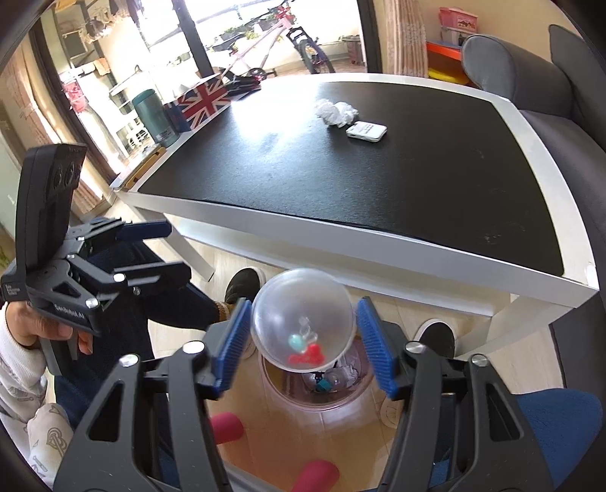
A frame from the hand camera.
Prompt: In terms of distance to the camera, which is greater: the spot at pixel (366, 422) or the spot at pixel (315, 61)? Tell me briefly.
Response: The spot at pixel (315, 61) is the more distant one.

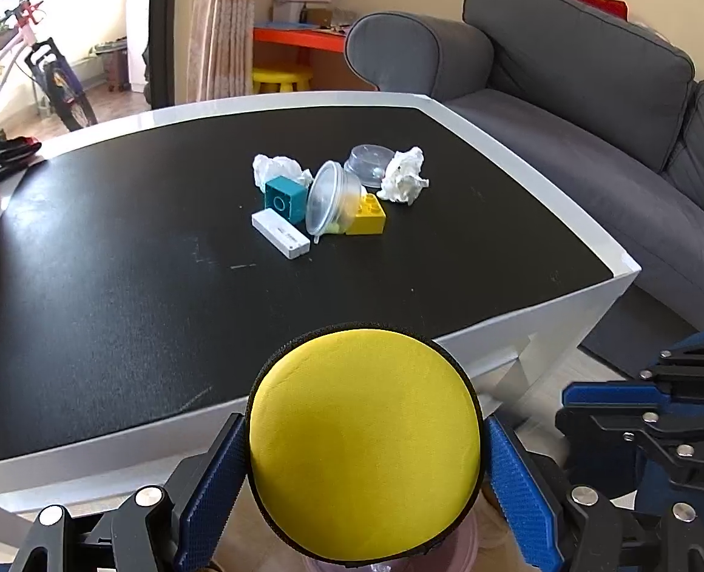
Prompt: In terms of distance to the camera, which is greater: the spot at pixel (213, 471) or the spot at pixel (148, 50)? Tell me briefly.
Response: The spot at pixel (148, 50) is the more distant one.

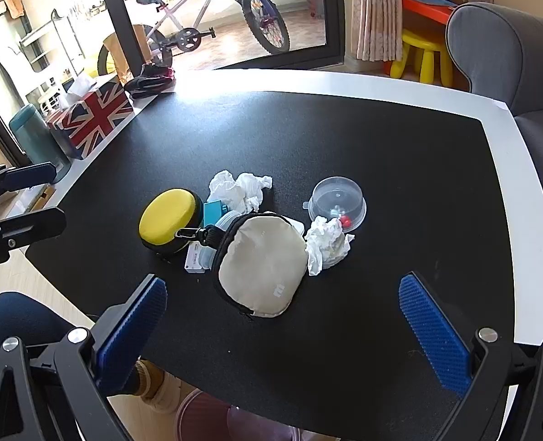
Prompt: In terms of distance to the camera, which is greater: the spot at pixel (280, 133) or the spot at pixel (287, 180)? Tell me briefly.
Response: The spot at pixel (280, 133) is the more distant one.

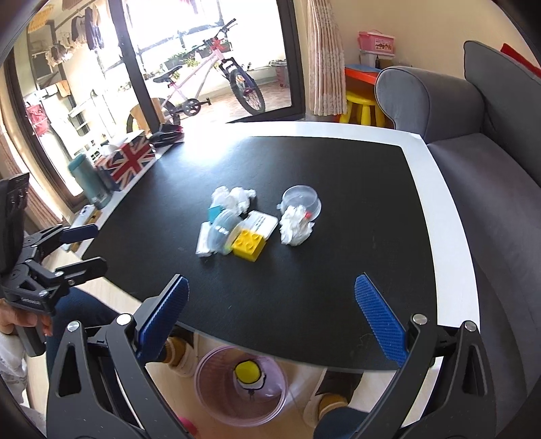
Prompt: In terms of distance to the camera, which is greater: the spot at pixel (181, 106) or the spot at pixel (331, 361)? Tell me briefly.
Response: The spot at pixel (181, 106) is the more distant one.

